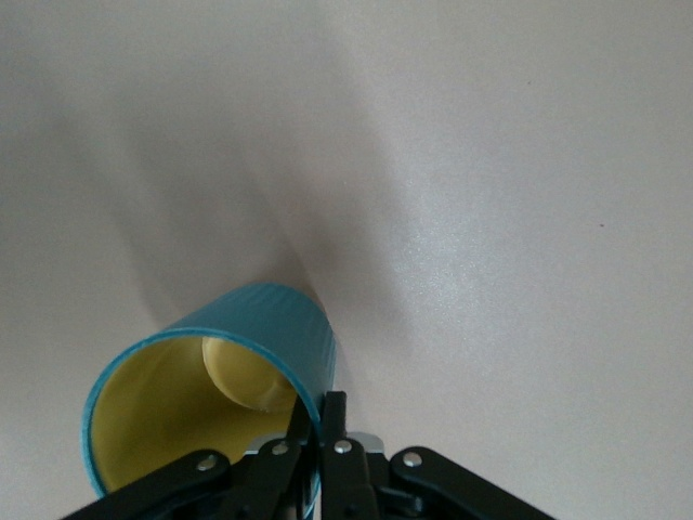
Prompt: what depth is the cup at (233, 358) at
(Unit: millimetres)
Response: about 216 mm

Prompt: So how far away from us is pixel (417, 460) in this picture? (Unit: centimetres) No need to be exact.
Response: about 11 cm

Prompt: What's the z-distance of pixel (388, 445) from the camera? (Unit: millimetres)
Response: about 240 mm

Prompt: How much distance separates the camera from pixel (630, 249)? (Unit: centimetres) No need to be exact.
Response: about 22 cm

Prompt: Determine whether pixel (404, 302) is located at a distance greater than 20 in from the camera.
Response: no

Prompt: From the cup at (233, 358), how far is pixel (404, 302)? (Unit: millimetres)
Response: about 94 mm

